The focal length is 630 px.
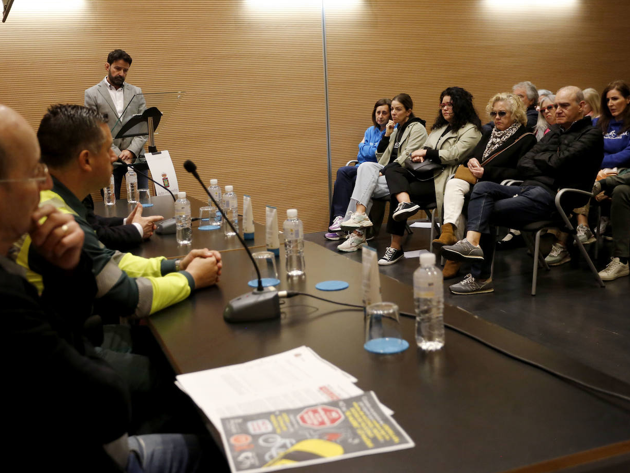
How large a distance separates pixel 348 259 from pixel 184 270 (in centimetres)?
59

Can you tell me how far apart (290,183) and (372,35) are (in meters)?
1.70

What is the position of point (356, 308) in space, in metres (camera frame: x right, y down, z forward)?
(0.11, 0.20, 1.70)

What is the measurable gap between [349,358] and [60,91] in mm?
4947

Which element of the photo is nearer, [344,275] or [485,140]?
[344,275]

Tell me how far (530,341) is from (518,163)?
3.16m

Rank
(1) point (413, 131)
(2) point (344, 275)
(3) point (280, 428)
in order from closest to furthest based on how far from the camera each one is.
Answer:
1. (3) point (280, 428)
2. (2) point (344, 275)
3. (1) point (413, 131)

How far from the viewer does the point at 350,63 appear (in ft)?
20.6

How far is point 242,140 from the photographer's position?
6121mm

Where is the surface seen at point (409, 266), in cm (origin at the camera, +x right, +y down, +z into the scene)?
(70, 23, 463)

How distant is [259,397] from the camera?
1.21 m

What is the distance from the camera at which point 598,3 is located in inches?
279

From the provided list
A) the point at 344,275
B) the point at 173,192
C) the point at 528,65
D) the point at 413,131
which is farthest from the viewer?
the point at 528,65

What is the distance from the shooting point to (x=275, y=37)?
19.8 feet

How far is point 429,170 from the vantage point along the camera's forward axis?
485 centimetres

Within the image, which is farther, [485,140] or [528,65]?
[528,65]

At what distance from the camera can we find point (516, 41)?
685 centimetres

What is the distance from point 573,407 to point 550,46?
22.0ft

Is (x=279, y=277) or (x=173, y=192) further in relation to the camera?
(x=173, y=192)

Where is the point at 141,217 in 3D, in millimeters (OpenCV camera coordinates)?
(-764, -82, 2770)

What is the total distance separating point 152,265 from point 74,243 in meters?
0.85

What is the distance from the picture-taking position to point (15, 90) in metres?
5.36

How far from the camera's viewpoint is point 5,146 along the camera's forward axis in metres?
1.04
